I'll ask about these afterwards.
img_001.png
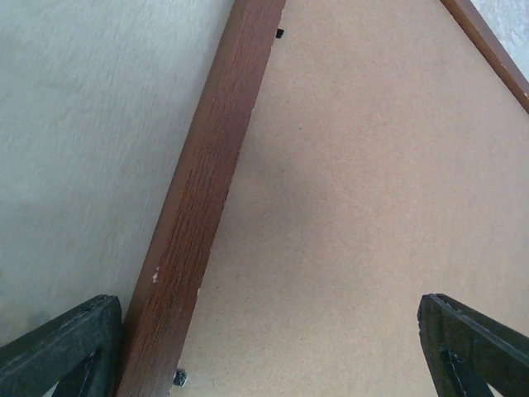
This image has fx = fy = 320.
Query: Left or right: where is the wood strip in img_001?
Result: Left.
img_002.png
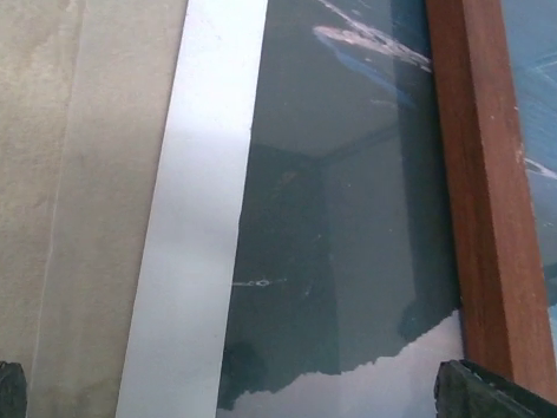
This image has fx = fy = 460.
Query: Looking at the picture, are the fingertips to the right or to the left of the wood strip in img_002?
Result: Left.
